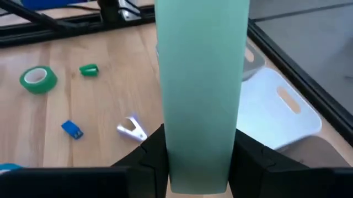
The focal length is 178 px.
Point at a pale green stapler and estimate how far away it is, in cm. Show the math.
Position in the image: (201, 88)
Edges: (162, 97), (239, 97)
Apparent size = 239 - 162 = 77 px
True size ≈ 3.0 cm
Distance = focal length · true size / apparent size = 178 · 3.0 / 77 = 6.9 cm
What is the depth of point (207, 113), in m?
0.07
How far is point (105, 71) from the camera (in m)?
0.42
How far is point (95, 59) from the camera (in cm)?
44.6
